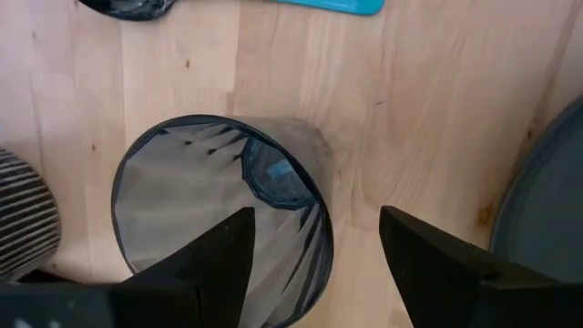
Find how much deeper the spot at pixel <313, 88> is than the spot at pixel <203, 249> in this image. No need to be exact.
12 cm
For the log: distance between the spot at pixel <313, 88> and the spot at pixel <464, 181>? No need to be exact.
11 cm
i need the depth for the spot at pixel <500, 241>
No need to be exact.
17 cm
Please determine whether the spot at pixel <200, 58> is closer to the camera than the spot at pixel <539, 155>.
nope
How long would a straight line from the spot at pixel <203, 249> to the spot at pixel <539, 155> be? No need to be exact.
19 cm
